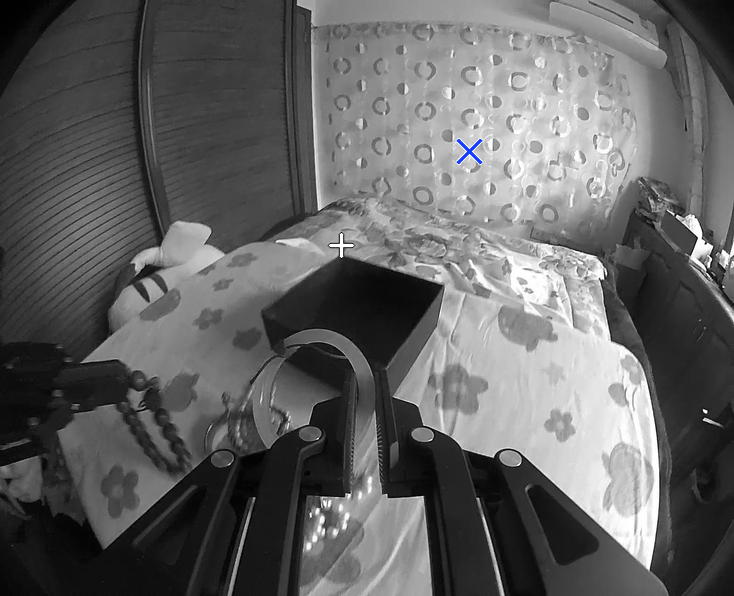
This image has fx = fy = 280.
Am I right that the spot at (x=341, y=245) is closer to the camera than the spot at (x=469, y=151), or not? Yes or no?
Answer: yes
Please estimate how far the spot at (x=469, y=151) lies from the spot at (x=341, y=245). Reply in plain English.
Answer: distance from the spot at (x=469, y=151) to the spot at (x=341, y=245) is roughly 1.283 m
